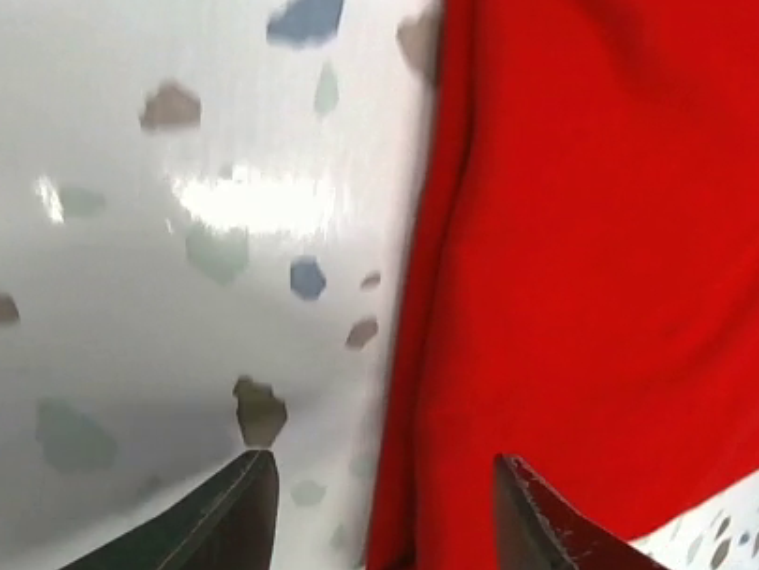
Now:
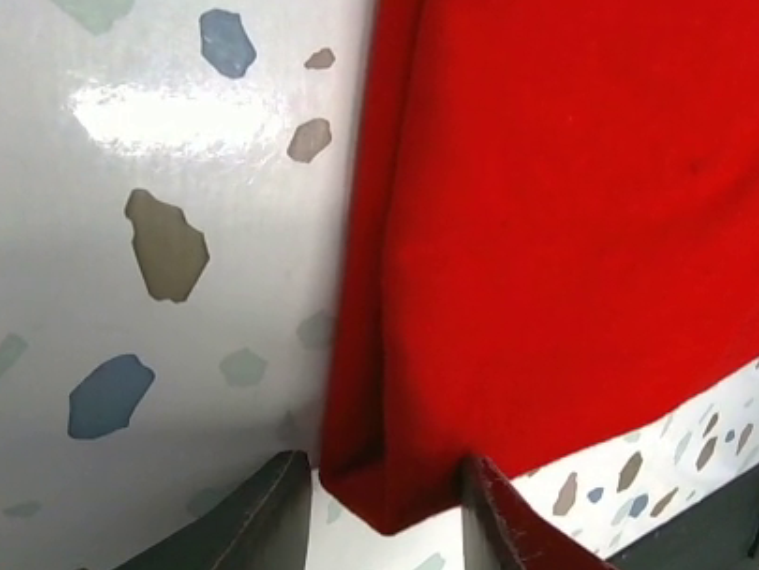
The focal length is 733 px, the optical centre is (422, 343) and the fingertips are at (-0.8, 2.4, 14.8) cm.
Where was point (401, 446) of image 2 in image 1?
[426, 555]
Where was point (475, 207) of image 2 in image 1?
[484, 377]
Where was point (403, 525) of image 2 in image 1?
out of view
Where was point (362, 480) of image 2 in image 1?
out of view
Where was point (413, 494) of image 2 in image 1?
out of view
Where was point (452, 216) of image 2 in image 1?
[466, 386]
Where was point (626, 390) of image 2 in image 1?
[625, 505]
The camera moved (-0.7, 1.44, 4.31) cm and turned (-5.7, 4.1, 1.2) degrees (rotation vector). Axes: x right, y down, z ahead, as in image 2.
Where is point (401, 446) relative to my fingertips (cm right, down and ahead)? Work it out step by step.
Match in image 1: (426, 555)
Lens distortion: small
Corrected for the turn = (426, 555) rotated by (5.7, -4.1, -1.2) degrees = (378, 479)
Disparity in y = 479 − 446 = 33 px
Pixels from centre = 479 − 343 = 136 px
Depth = (focal length × move down − pixels from centre × move ahead) / disparity = (733 × 1.44 − 136 × 4.31) / 33 = (1055.52 − 586.16) / 33 = 469.36 / 33 = 14.2 cm
Right of the camera = (x − centre x) × depth / focal length = (401 − 422) × 14.2 / 733 = -0.4 cm
Down from the camera = (y − centre y) × depth / focal length = (446 − 343) × 14.2 / 733 = 2.0 cm
From the fingertips = (right, down, depth) − fingertips = (-0.4, 2.0, 14.2) − (-0.8, 2.4, 14.8) = (0.4, -0.4, -0.6) cm
If I closed now, would that point be between the fingertips? yes
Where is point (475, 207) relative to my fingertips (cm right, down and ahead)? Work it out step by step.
Match in image 1: (484, 377)
Lens distortion: small
Corrected for the turn = (484, 377) rotated by (5.7, -4.1, -1.2) degrees = (431, 303)
Disparity in y = 303 − 207 = 96 px
Pixels from centre = 303 − 343 = -40 px
Depth = (focal length × move down − pixels from centre × move ahead) / disparity = (733 × 1.44 − (-40) × 4.31) / 96 = (1055.52 − (-172.4)) / 96 = 1227.92 / 96 = 12.8 cm
Right of the camera = (x − centre x) × depth / focal length = (475 − 422) × 12.8 / 733 = 0.9 cm
Down from the camera = (y − centre y) × depth / focal length = (207 − 343) × 12.8 / 733 = -2.4 cm
From the fingertips = (right, down, depth) − fingertips = (0.9, -2.4, 12.8) − (-0.8, 2.4, 14.8) = (1.7, -4.8, -2.0) cm
If I closed now, would that point be between the fingertips? no
